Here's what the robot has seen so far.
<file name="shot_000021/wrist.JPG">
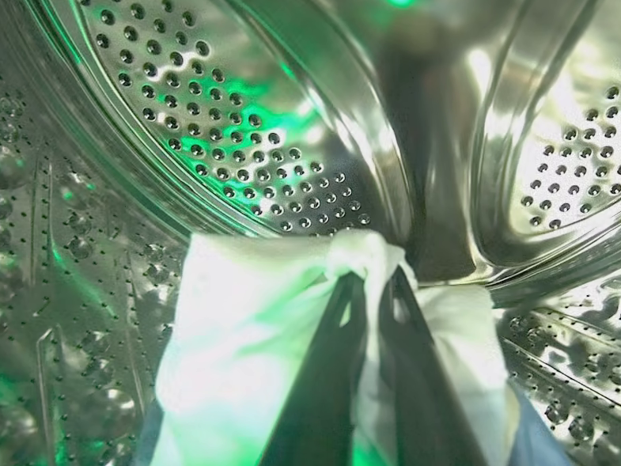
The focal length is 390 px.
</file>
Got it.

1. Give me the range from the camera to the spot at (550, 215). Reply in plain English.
280mm, roughly.
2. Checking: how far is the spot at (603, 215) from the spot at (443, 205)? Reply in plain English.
127mm
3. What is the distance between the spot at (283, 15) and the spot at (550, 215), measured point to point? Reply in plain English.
About 247mm apart.
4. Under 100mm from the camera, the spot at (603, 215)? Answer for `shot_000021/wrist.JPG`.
no
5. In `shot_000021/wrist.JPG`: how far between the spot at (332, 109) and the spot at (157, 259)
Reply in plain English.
My estimate is 171mm.
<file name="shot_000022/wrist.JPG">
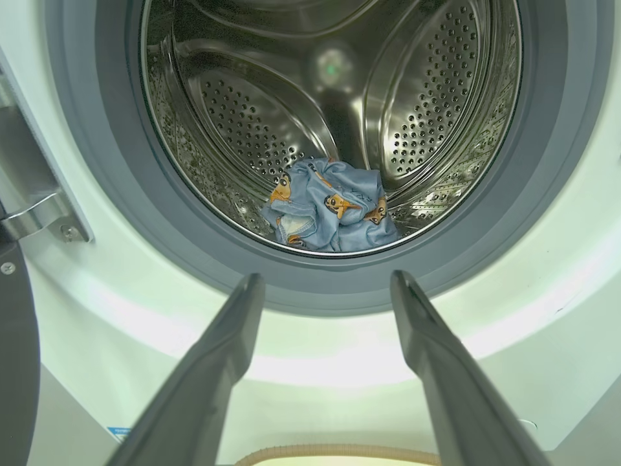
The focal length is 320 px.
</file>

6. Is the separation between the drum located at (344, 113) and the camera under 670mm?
yes
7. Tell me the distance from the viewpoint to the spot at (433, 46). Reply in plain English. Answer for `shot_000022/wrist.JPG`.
Depth: 465mm.
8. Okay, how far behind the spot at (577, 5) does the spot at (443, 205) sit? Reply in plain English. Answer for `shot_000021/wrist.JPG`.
Looks like 98mm.
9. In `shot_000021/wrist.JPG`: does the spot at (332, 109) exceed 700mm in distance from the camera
no
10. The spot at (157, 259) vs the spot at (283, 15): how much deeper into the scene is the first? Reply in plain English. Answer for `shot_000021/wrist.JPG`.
64mm farther.
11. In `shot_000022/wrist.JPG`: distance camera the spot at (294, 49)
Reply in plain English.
Close to 483mm.
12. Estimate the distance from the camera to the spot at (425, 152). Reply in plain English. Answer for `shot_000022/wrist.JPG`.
Roughly 559mm.
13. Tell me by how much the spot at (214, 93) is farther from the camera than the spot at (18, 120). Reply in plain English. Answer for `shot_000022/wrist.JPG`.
Something like 340mm.
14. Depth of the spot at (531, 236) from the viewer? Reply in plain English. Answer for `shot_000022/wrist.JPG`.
Estimated at 230mm.
